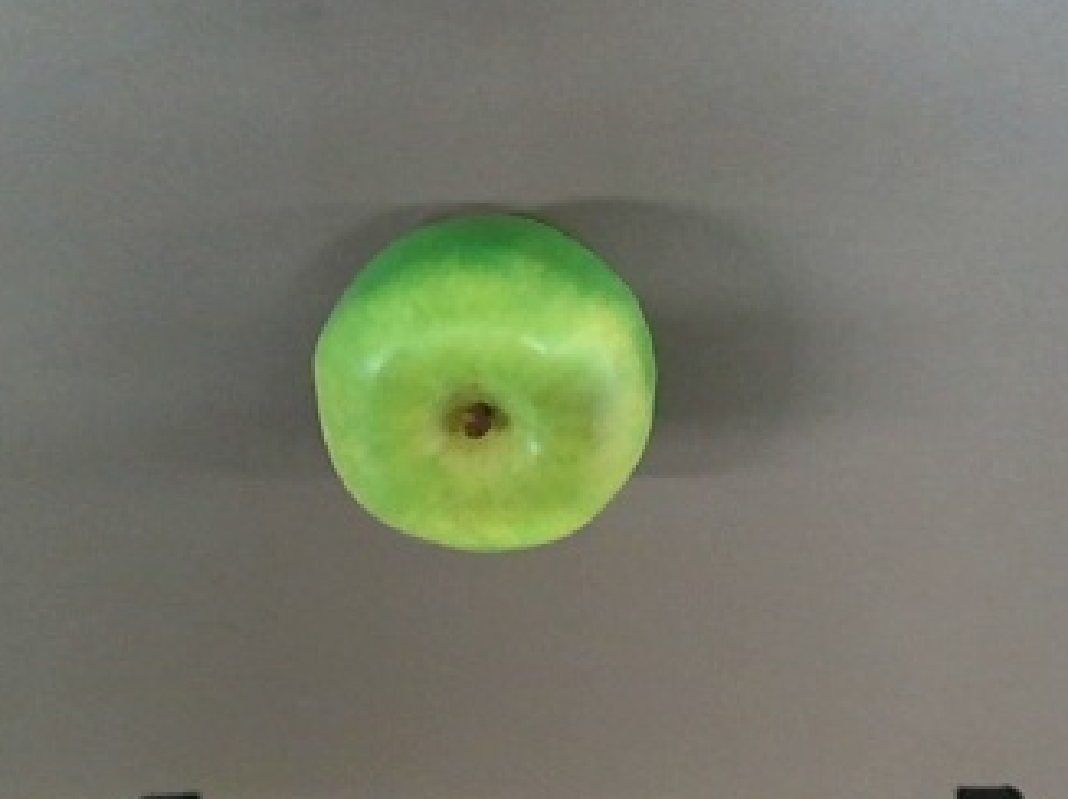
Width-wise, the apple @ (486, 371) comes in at eight centimetres.
